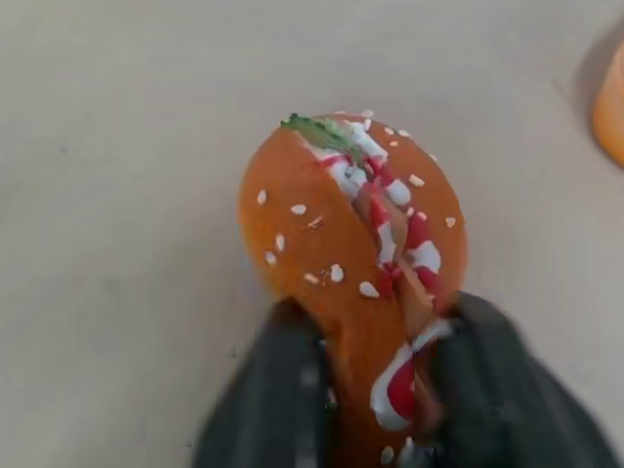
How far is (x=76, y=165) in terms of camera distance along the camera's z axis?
0.127 m

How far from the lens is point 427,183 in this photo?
9.6 centimetres

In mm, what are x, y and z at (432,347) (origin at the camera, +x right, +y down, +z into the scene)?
(16, 15, 74)

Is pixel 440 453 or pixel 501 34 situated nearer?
pixel 440 453

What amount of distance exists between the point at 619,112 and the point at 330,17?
0.085 meters

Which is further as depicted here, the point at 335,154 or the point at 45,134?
the point at 45,134

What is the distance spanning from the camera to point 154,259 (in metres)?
0.117

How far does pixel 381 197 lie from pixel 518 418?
39 mm

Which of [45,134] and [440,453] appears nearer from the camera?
[440,453]

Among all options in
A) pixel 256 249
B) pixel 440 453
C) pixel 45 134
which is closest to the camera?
pixel 440 453

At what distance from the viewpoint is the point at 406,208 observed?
89mm

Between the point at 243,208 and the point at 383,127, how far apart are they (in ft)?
0.099

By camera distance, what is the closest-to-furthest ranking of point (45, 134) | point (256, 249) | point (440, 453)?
point (440, 453)
point (256, 249)
point (45, 134)

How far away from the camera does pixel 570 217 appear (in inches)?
5.46

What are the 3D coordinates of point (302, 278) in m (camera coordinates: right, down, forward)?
(-0.001, 0.007, 0.082)

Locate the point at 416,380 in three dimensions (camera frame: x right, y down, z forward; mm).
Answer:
(14, 20, 73)

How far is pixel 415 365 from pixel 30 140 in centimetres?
10.6

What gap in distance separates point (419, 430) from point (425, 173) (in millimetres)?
46

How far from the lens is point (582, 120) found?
15.8cm

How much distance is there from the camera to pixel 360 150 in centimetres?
9.6

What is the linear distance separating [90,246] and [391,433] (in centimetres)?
8.0

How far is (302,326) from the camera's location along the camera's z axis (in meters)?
0.076

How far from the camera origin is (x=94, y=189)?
0.124 m
